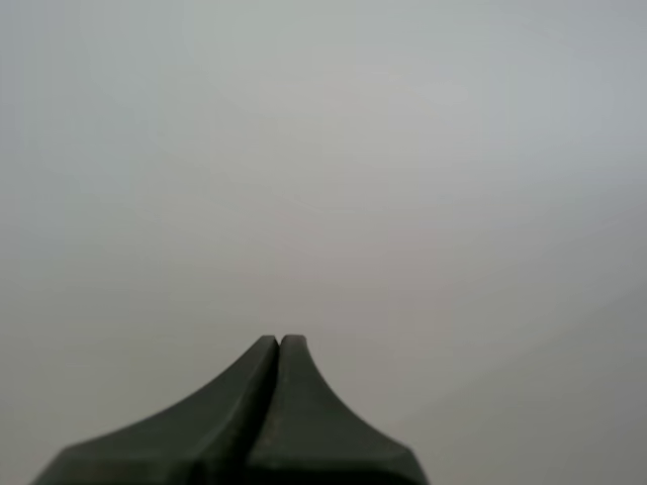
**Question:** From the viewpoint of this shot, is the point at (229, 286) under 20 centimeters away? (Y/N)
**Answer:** N

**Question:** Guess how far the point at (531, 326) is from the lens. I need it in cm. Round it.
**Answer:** The camera is 37 centimeters from the point at (531, 326).

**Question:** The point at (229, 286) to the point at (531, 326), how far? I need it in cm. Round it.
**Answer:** Around 30 centimeters, point to point.

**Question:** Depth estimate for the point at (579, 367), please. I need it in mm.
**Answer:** The point at (579, 367) sits about 373 millimeters away.

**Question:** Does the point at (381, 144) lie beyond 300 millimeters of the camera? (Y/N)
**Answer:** Y

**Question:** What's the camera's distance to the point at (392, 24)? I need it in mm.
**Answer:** I'd say 388 millimeters.

